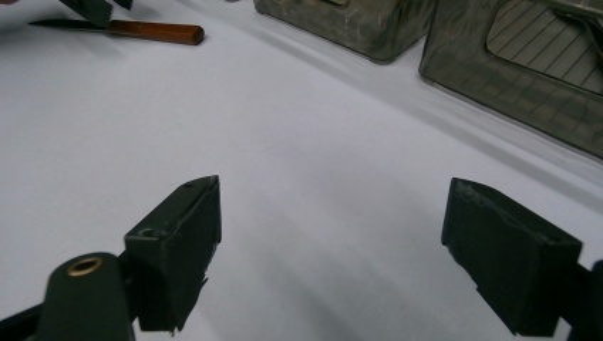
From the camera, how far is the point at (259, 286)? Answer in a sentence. The depth at the point at (259, 286) is 13.0 centimetres.
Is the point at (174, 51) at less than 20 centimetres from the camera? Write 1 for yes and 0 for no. 0
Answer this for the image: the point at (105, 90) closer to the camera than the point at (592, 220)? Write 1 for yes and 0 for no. 0
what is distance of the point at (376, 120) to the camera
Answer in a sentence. Along the camera's viewing axis, the point at (376, 120) is 18.2 centimetres out.
